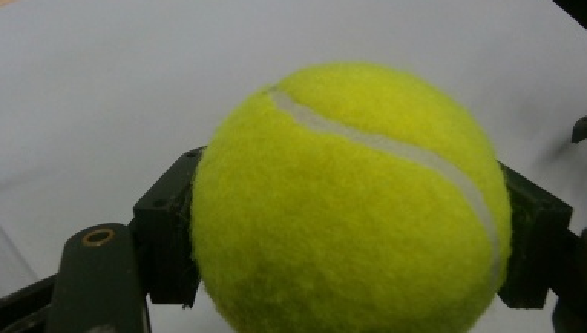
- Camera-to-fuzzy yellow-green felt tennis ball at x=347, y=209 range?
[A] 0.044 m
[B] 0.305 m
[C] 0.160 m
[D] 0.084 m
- A
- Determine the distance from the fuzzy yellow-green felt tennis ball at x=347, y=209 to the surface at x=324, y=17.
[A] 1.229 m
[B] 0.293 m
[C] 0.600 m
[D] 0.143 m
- B
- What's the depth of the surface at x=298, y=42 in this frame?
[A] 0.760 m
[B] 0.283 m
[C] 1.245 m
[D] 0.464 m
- B
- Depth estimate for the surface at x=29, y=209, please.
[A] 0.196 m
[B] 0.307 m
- A
